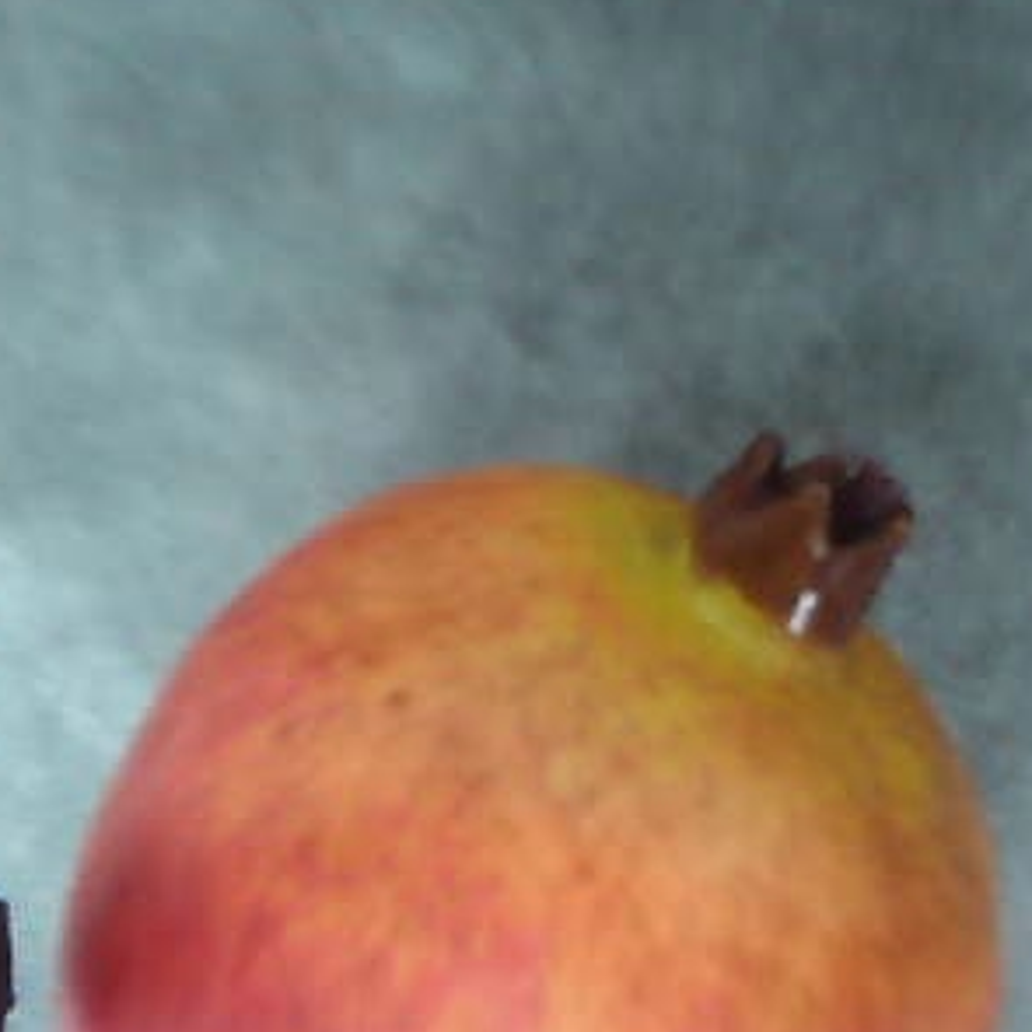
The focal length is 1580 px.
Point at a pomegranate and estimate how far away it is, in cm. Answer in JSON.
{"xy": [540, 918], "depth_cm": 10.6}
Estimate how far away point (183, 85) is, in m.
0.172
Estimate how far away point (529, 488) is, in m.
0.133
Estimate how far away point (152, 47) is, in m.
0.171
